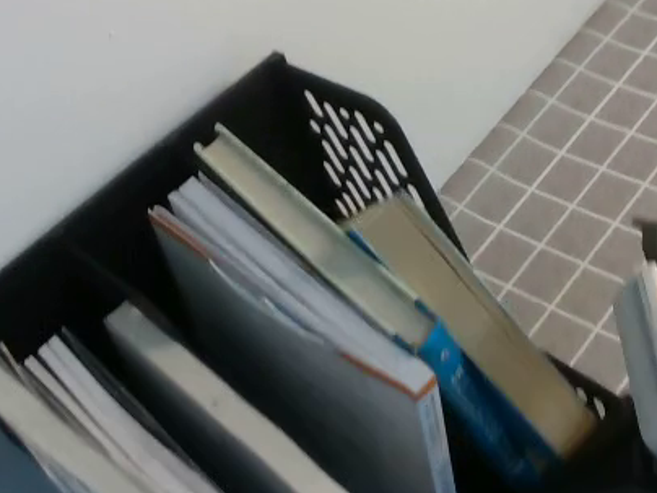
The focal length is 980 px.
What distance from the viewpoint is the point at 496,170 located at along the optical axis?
0.899 metres

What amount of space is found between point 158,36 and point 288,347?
0.183 metres

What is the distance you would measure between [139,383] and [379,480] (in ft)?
0.471

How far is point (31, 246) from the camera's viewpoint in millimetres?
524

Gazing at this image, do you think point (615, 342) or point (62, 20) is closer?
point (62, 20)

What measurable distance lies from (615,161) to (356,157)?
36.2 cm

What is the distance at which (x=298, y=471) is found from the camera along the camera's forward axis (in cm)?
42.1

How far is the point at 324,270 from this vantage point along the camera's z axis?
1.588ft

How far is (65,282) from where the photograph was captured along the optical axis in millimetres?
528

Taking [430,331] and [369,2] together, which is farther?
[369,2]

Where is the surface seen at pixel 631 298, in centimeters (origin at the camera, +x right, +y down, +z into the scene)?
(11.6, 2.0, 37.2)

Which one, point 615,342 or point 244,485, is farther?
point 615,342

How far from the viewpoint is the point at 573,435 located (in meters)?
0.522

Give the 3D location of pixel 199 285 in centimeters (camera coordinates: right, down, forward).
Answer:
(-7.1, 2.2, 54.6)

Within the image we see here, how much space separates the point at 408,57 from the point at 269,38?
0.172 metres

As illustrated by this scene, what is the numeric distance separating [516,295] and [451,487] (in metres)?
0.314

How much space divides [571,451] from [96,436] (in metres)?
0.248

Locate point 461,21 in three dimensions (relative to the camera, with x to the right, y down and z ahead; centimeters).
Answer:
(10.7, -18.1, 79.2)

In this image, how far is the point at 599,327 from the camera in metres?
0.755

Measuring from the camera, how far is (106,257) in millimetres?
546

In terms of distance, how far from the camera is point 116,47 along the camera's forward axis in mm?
520
